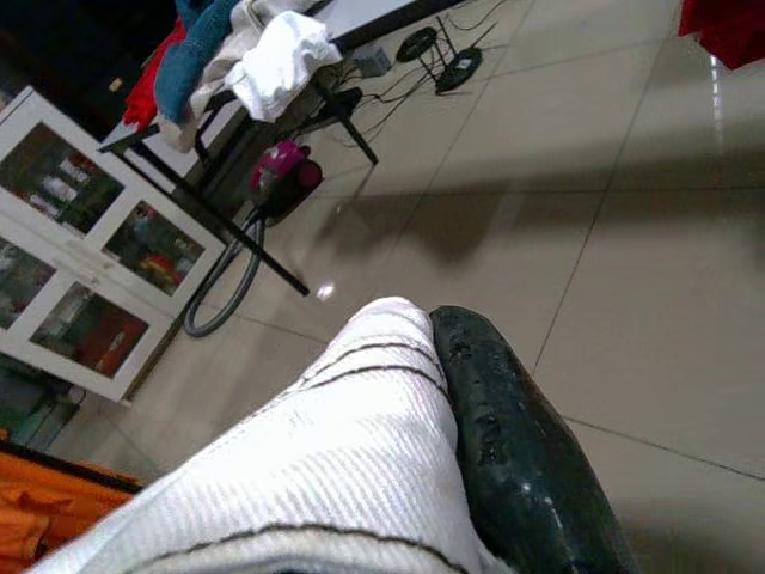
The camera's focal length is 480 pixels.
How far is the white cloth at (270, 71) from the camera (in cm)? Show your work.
Real size: about 14.7 cm
Edges: (240, 100), (322, 24)
Size in pixels = sqrt((322 - 240)^2 + (100 - 24)^2) = 112 px
Depth = focal length * real size / size in pixels = 480 * 14.7 / 112 = 63.0 cm
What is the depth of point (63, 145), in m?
1.443
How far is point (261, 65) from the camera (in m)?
0.622
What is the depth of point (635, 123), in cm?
109.9
